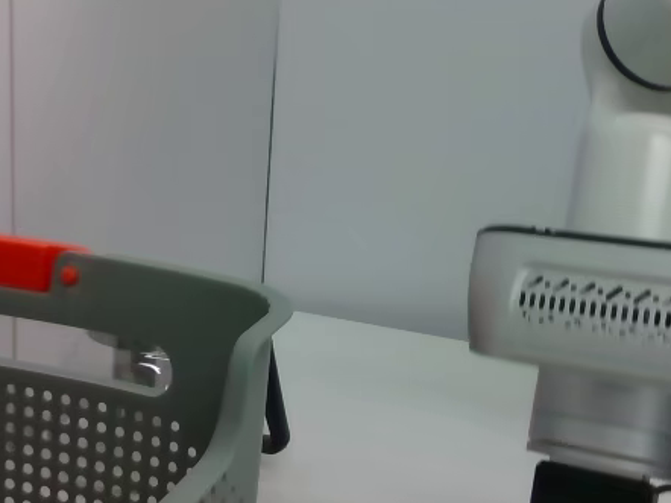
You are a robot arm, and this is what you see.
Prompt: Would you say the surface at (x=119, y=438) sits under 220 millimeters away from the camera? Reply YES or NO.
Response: NO

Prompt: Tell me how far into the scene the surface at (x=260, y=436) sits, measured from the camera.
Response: 38.5 centimeters

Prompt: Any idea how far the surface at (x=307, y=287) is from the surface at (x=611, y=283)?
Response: 65.1 centimeters

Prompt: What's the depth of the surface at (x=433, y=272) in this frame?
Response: 95.2 centimeters

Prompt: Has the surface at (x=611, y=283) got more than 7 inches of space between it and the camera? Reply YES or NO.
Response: YES

